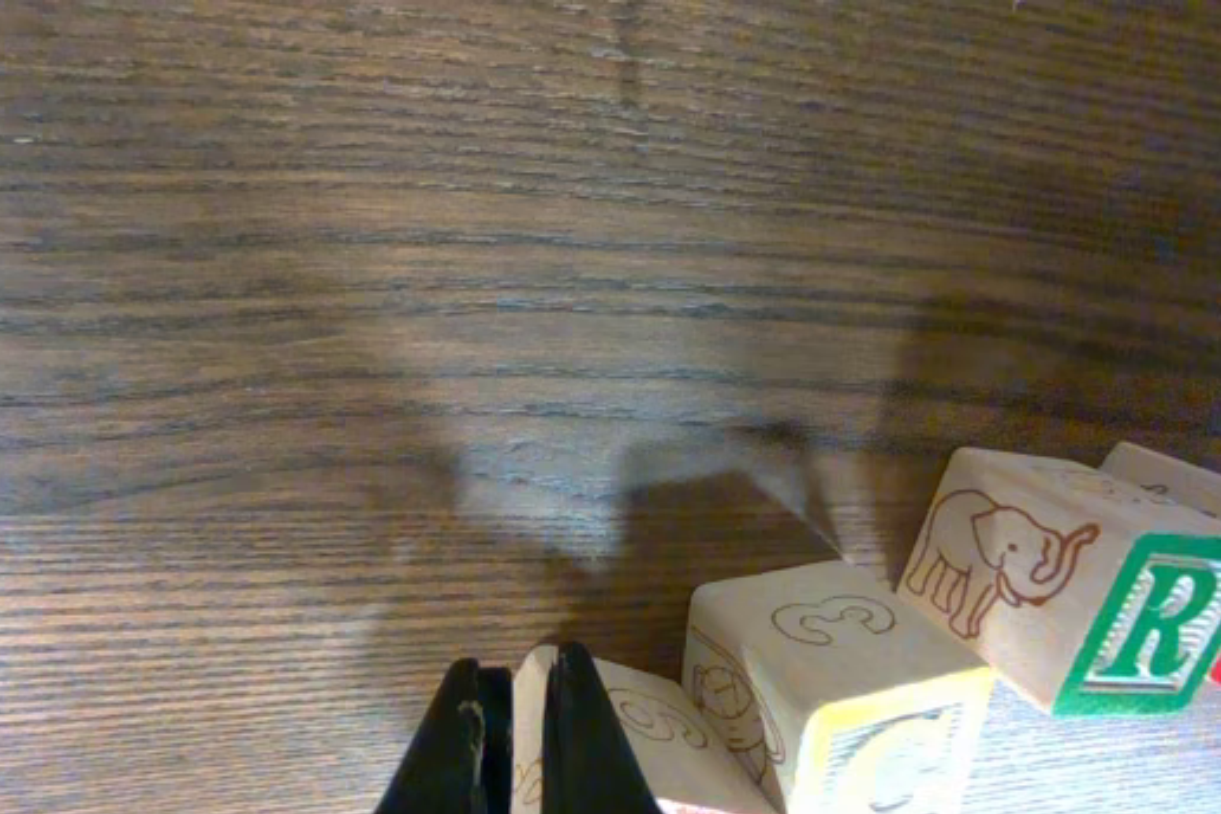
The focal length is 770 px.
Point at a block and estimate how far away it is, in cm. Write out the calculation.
Position in the image: (836, 687)
Edges: (696, 705), (985, 705)
Span in the image = 985 - 696 = 289 px
Real span: about 4.0 cm
Depth = focal length * real span / span in the image = 770 * 4.0 / 289 = 10.7 cm
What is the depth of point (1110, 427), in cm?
13.8
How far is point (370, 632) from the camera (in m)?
0.110
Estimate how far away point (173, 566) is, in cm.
9.9
